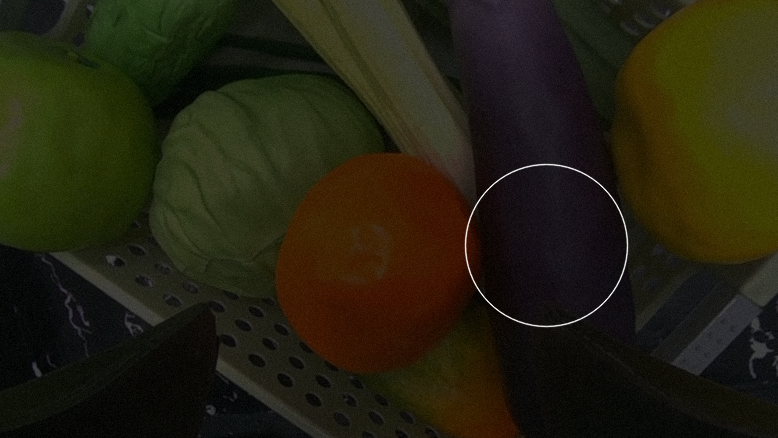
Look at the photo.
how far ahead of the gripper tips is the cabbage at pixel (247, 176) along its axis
0.05 metres.
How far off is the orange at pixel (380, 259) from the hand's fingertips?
0.02 metres.
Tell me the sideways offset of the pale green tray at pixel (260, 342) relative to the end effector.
Left 0.05 metres.
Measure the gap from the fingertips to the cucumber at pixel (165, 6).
0.13 metres.
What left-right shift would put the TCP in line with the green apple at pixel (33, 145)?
Left 0.11 metres.
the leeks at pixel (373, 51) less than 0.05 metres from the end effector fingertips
No.
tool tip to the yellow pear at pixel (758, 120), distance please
0.10 metres.
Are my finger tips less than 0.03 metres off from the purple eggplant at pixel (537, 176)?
No.
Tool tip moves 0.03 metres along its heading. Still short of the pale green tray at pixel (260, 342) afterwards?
Yes.
